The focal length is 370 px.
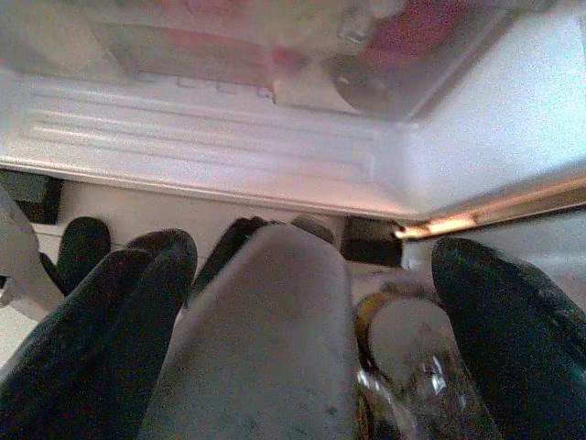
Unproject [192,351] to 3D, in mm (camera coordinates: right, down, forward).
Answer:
(-26, 36, 97)

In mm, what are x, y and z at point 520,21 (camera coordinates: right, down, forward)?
(164, -140, 267)

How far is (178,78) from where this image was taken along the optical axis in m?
0.437

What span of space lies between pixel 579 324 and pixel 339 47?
0.359 metres

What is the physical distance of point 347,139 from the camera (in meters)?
0.451

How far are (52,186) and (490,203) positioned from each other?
0.550 m

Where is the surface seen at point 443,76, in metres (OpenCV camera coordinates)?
(0.156, -0.145, 0.383)

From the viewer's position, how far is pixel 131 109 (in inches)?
17.80

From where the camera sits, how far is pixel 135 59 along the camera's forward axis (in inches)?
16.81

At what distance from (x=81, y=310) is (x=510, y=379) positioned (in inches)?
3.12

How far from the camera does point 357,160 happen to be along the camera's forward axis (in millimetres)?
451

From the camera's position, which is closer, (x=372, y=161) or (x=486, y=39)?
(x=486, y=39)

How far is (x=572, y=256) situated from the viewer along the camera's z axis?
21.1cm

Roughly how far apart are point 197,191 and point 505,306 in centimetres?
45.0

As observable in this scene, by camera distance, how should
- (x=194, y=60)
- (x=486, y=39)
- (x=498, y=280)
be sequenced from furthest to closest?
(x=194, y=60)
(x=486, y=39)
(x=498, y=280)

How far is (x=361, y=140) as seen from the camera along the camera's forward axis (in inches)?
17.70

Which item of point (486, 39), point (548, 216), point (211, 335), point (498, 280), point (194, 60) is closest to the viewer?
point (498, 280)

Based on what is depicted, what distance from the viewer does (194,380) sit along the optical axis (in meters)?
0.090

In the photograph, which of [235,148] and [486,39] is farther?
[235,148]

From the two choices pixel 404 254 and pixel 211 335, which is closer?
pixel 211 335

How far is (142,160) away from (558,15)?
433 mm

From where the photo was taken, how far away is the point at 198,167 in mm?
471

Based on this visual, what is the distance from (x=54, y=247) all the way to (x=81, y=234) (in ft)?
0.192
